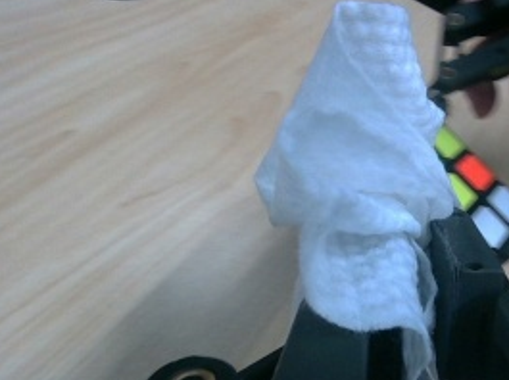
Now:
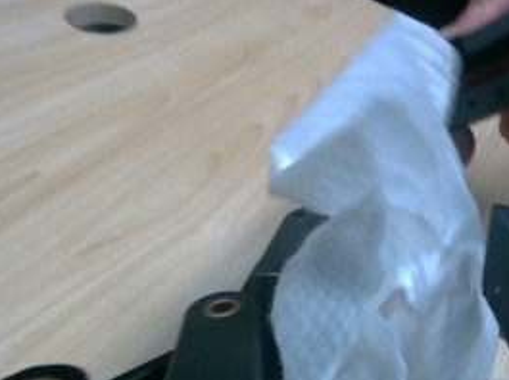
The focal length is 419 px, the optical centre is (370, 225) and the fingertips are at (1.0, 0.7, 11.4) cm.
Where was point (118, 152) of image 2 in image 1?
[146, 113]
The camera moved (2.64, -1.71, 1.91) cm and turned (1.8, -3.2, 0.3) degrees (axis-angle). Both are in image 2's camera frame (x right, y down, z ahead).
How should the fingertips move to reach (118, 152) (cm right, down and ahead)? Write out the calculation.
Match in image 1: (146, 113)
Lens distortion: small
With the camera's turn undone = (146, 113) rotated by (-1.8, 3.2, -0.3) degrees = (176, 131)
Shift in x = 176 − 118 = 58 px
Pixels from centre = 176 − 370 = -194 px
Depth = (focal length × move right − pixels from centre × move ahead) / shift = (419 × 2.64 − (-194) × 1.91) / 58 = (1106.16 − (-370.54)) / 58 = 1476.7 / 58 = 25.5 cm
Right of the camera ≈ -15.6 cm
Down from the camera ≈ -4.5 cm
Offset = (right, down, depth) − fingertips = (-15.6, -4.5, 25.5) − (1.0, 0.7, 11.4) = (-16.6, -5.2, 14.1) cm
Is that point where the fingertips would close? no
